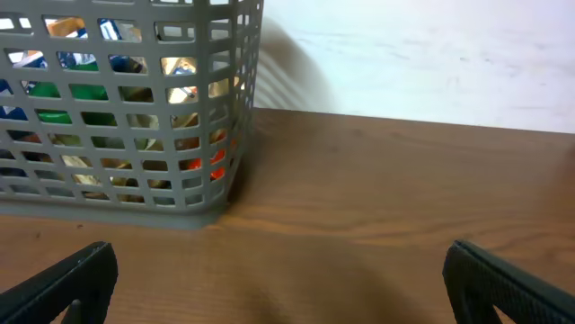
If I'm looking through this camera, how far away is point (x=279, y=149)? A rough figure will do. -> 49 cm
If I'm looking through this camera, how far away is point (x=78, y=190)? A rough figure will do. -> 29 cm
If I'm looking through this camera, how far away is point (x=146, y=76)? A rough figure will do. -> 21 cm
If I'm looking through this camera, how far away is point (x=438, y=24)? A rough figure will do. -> 51 cm
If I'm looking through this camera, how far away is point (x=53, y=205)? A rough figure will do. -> 32 cm
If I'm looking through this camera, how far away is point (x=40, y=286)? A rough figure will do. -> 7 cm
